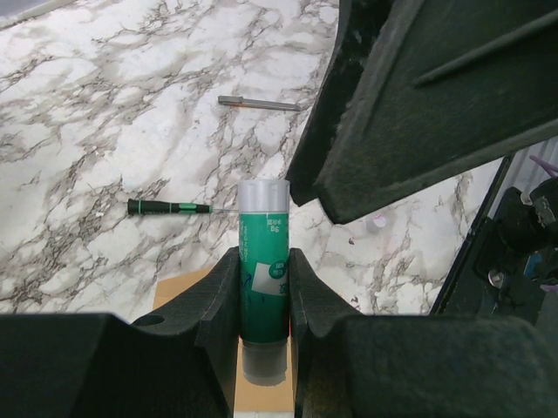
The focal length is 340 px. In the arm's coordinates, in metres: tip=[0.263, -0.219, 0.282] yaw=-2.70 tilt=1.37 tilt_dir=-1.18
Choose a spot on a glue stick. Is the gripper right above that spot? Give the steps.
Glue stick: pixel (263, 219)
Going straight down, the gripper lands at: (266, 256)
Offset right in the image ~ -0.007 m
Offset up in the image ~ 0.004 m
Image right, in the arm's axes = (cos(yaw), sin(yaw)) = (cos(-2.70), sin(-2.70)) = (-0.904, -0.427)
Image up, in the arm's axes = (-sin(yaw), cos(yaw)) = (0.427, -0.904)
Move = offset right * image right + offset up * image up = -0.007 * (-0.904, -0.427) + 0.004 * (0.427, -0.904) = (0.008, -0.001) m
Target = tip + move = (0.263, -0.219) + (0.008, -0.001) = (0.271, -0.220) m
Distance to move = sqrt(0.008**2 + (-0.001)**2) = 0.008 m
Lined up (within 0.02 m)? 0.008 < 0.02, so yes
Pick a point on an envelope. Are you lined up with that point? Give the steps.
Envelope: pixel (166, 289)
Going straight down, the gripper lands at: (266, 256)
Offset right in the image ~ -0.065 m
Offset up in the image ~ 0.052 m (measured in the arm's xy plane; from this camera angle, the point appears below the landing spot)
Image right, in the arm's axes = (cos(yaw), sin(yaw)) = (cos(-2.70), sin(-2.70)) = (-0.904, -0.427)
Image up, in the arm's axes = (-sin(yaw), cos(yaw)) = (0.427, -0.904)
Move = offset right * image right + offset up * image up = -0.065 * (-0.904, -0.427) + 0.052 * (0.427, -0.904) = (0.081, -0.019) m
Target = tip + move = (0.263, -0.219) + (0.081, -0.019) = (0.344, -0.238) m
Distance to move = sqrt(0.081**2 + (-0.019)**2) = 0.083 m
Lined up (within 0.02 m)? 0.083 >= 0.02, so no
